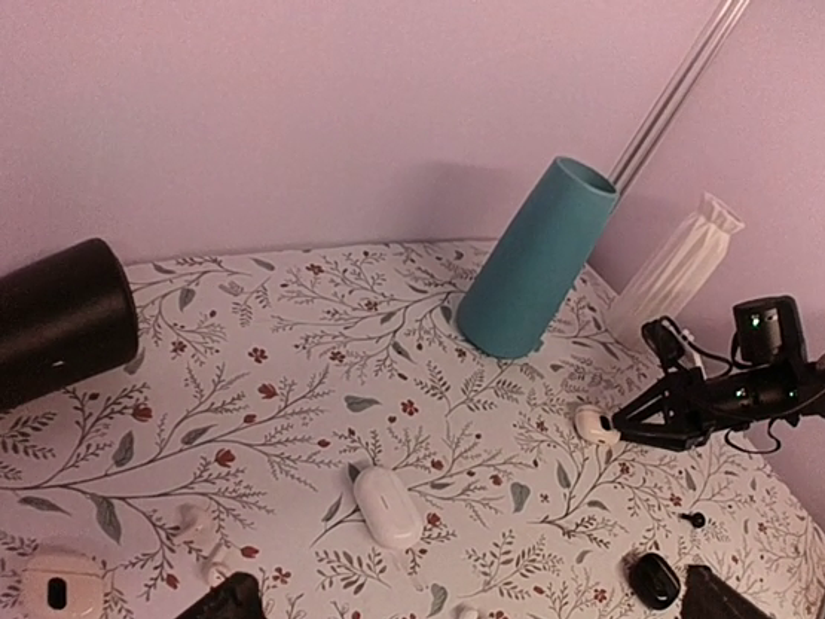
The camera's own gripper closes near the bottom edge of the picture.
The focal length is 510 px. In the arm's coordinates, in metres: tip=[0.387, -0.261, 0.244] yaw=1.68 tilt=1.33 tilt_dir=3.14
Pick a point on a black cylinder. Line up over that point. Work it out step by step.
Black cylinder: at (67, 308)
Where the gripper would land: below the image
Offset right in the image ≈ -0.219 m
Offset up in the image ≈ 0.177 m
Image right, in the arm's axes = (cos(yaw), sin(yaw)) = (cos(1.68), sin(1.68)) = (-0.109, 0.994)
Image up, in the arm's axes = (-sin(yaw), cos(yaw)) = (-0.994, -0.109)
Move = offset right × image right + offset up × image up = -0.219 × (-0.109, 0.994) + 0.177 × (-0.994, -0.109) = (-0.152, -0.237) m
Goal = tip + move = (0.387, -0.261) + (-0.152, -0.237) = (0.235, -0.498) m
Length of the move = √((-0.152)² + (-0.237)²) = 0.282 m
Lined up already (within 0.02 m)? 0.282 ≥ 0.02, so no
